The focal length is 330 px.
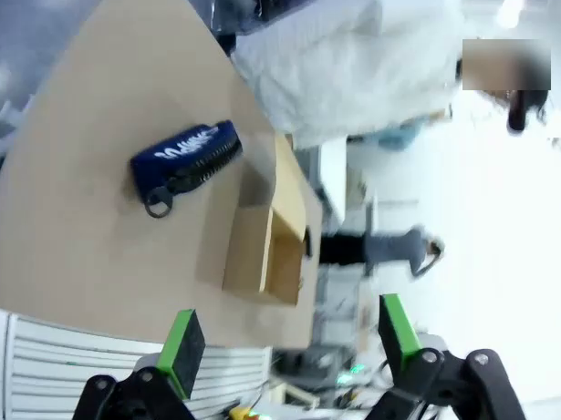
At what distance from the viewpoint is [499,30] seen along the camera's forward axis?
4.044 meters

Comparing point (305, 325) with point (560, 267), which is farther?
point (560, 267)

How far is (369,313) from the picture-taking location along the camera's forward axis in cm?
283.9

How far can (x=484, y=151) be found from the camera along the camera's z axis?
4.272 m

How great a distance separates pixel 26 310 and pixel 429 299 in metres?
4.395

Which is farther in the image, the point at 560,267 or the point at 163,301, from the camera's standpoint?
the point at 560,267

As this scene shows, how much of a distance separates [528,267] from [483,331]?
1.066 metres

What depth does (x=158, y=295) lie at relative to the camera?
486 millimetres

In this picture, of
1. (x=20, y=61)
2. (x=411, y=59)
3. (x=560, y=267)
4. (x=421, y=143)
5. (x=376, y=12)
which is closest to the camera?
(x=376, y=12)

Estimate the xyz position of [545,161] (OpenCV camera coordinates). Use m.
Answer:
(3.966, -0.747, 3.799)

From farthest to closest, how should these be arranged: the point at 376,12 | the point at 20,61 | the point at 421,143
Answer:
the point at 421,143 > the point at 20,61 > the point at 376,12

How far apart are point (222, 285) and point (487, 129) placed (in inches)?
203.82

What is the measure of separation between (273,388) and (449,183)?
414.7 centimetres

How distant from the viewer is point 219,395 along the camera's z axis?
0.850m

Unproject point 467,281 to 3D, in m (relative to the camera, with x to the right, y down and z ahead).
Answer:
(2.459, 0.929, 3.803)

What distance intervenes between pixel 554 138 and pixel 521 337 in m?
2.923

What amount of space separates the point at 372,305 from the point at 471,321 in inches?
70.35

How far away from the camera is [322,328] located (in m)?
3.958

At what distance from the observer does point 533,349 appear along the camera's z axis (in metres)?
3.056

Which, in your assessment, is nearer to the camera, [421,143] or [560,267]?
[560,267]

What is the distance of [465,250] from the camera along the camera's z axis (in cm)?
394.4

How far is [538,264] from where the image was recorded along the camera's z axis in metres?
3.428

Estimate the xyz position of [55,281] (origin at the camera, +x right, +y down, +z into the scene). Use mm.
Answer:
(-262, 81, 315)
